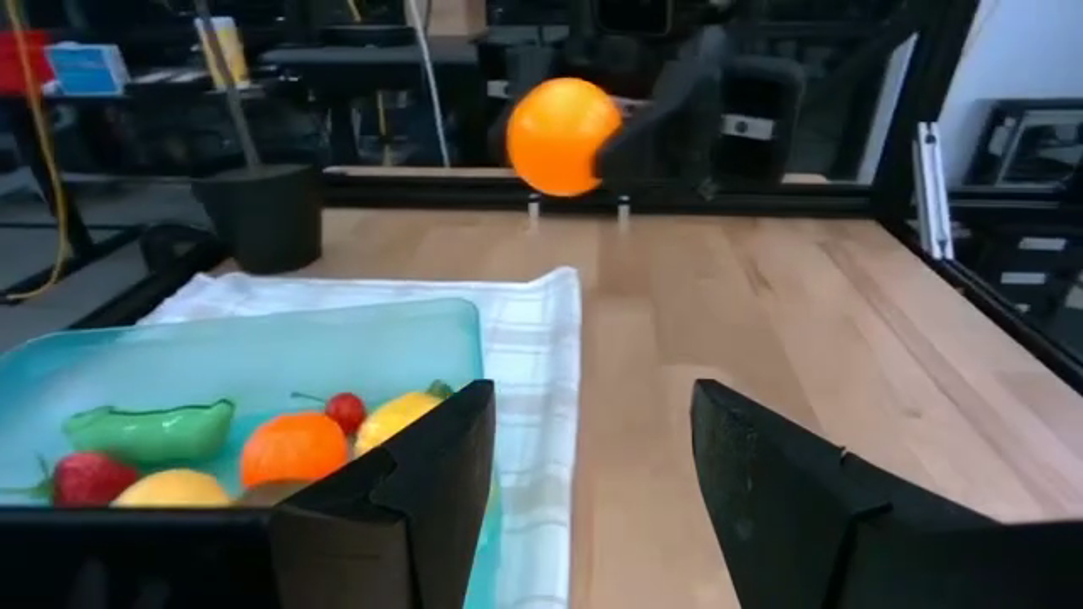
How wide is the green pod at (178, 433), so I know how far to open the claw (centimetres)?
2.9cm
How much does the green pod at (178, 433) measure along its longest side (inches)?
3.3in
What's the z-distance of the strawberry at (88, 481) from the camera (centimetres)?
27.1cm
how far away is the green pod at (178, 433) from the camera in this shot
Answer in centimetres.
29.7cm
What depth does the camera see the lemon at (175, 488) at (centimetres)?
24.5cm
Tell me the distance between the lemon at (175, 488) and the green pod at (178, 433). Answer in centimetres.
6.2cm
